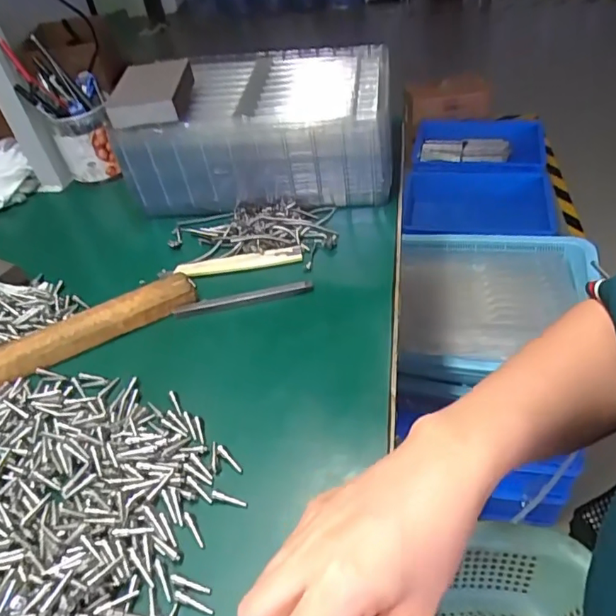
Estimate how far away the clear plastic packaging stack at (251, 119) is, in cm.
60.2
